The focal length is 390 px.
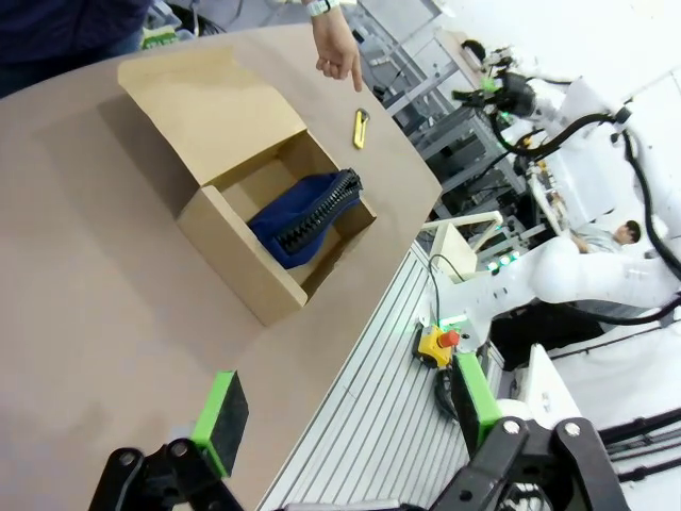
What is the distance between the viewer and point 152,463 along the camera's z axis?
9.9cm

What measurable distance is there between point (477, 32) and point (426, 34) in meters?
0.565

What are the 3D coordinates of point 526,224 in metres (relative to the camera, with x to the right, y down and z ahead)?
(1.336, -0.272, 2.583)

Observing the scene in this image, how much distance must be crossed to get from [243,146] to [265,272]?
16.8 centimetres

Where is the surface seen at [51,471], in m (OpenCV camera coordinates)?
(-0.277, 0.199, 0.252)

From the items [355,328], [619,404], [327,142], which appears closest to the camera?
[355,328]

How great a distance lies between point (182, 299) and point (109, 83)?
0.338 m

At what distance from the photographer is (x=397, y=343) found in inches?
33.81

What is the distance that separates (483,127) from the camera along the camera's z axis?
223.1cm

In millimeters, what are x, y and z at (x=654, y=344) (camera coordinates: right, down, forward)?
(2255, 597, 2086)

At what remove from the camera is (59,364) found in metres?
0.302

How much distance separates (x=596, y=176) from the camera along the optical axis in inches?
82.18

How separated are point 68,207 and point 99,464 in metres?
0.282

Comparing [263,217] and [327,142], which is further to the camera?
[327,142]

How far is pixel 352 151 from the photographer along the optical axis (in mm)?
795

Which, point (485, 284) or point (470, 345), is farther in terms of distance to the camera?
point (470, 345)

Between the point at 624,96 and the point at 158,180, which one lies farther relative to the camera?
the point at 624,96

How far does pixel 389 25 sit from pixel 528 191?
251.3 cm

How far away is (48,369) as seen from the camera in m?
0.291

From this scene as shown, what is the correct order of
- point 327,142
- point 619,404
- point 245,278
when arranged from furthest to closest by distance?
point 619,404 > point 327,142 > point 245,278

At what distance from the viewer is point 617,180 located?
225.1 cm

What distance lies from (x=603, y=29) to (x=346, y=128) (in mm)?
3590

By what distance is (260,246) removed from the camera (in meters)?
0.429
